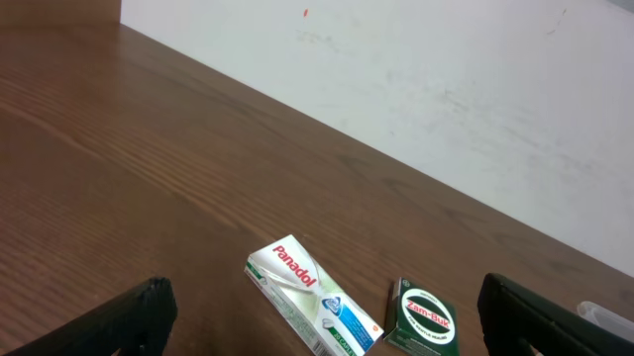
Query: The white Panadol box at (x=338, y=330): nearer than 9.5 centimetres to the end effector's fingertips?
Result: no
Query: Give the two-axis move, ignoring depth, that centers the gripper on the green Zam-Buk box at (x=421, y=332). Use centimeters.
Result: right 9.0 centimetres, then down 17.2 centimetres
Query: Approach-axis distance from fingertips to the green Zam-Buk box at (x=421, y=332), please. Use centimeters.
Result: 12.1 centimetres
